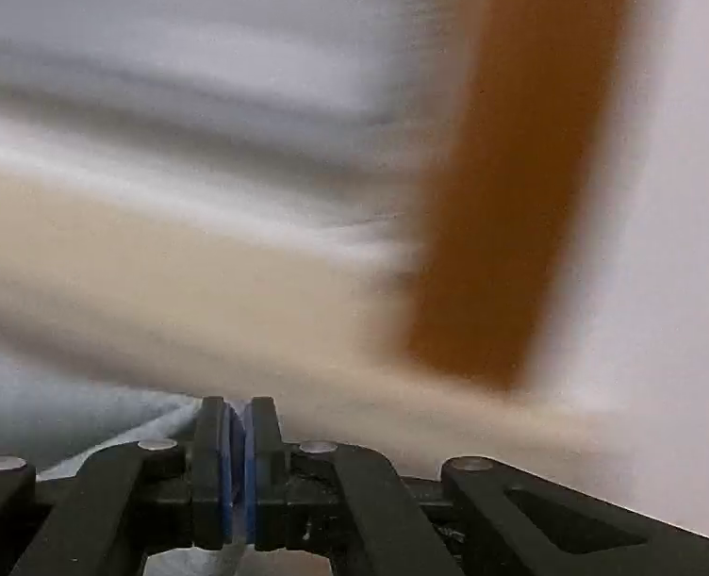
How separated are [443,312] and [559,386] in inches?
2.61

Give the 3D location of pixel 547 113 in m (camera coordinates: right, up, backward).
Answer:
(0.081, 0.070, -0.278)

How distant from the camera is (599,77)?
26.8 cm

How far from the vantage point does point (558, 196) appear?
11.32 inches

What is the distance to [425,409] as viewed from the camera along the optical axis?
30.4 cm

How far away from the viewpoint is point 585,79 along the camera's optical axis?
0.270 m

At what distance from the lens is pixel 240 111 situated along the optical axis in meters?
0.394

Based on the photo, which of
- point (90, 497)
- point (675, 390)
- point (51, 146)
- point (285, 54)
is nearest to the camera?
point (90, 497)

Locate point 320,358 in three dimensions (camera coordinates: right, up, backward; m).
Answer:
(-0.015, -0.032, -0.320)

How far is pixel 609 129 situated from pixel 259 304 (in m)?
0.192

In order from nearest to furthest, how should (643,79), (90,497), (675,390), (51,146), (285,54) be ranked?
(90,497) < (643,79) < (675,390) < (285,54) < (51,146)

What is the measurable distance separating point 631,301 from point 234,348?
0.599 feet

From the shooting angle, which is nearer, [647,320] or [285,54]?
[647,320]

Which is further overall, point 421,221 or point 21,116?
point 21,116

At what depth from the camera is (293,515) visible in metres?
0.095

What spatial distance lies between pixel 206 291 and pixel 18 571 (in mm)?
304

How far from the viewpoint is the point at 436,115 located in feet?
1.094

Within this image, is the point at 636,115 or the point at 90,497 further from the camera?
the point at 636,115

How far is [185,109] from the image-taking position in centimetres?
39.9

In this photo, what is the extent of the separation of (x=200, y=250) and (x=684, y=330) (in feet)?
0.890

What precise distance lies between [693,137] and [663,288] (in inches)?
2.71

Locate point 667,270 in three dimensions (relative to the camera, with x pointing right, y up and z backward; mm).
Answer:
(144, 7, -302)

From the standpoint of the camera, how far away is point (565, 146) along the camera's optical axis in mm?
280
